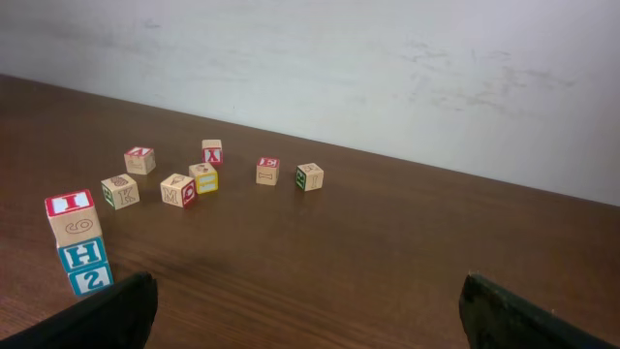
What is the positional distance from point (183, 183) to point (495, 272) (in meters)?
0.393

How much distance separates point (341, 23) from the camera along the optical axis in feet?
1.786

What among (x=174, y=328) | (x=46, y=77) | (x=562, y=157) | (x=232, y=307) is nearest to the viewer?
(x=174, y=328)

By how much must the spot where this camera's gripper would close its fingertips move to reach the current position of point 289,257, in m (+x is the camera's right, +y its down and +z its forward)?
(-0.020, 0.059, 0.256)

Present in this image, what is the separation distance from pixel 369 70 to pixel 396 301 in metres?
0.403

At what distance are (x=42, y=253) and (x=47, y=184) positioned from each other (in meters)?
0.145

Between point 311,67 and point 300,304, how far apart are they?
1.441 feet

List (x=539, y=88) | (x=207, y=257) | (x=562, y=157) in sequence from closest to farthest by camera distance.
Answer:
1. (x=207, y=257)
2. (x=539, y=88)
3. (x=562, y=157)

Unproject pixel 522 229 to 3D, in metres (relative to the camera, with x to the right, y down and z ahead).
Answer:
(0.312, 0.081, 0.451)

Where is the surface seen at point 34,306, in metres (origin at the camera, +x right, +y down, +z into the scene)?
(-0.232, 0.113, 0.265)

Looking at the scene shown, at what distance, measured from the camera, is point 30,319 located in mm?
255

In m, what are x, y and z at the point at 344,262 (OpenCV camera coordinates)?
(0.042, 0.100, 0.354)

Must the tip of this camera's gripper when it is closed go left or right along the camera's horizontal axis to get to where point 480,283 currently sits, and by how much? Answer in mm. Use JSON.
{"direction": "right", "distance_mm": 48}

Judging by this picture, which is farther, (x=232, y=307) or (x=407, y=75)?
(x=407, y=75)

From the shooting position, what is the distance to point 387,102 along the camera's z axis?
0.582 meters

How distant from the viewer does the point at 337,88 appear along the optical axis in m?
0.596

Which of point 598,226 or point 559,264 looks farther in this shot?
point 598,226

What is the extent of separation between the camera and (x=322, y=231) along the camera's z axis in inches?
15.65

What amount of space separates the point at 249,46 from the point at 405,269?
49.0cm

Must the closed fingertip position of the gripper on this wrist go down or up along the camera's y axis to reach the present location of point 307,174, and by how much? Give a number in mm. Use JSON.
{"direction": "up", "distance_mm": 32}

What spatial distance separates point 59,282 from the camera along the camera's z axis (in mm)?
288

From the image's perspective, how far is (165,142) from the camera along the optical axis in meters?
0.570

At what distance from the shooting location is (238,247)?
0.354m

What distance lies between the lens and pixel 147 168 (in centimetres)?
46.7

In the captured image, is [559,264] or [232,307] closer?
[232,307]

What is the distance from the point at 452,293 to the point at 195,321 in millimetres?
258

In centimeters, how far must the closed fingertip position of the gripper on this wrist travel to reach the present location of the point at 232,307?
22.1
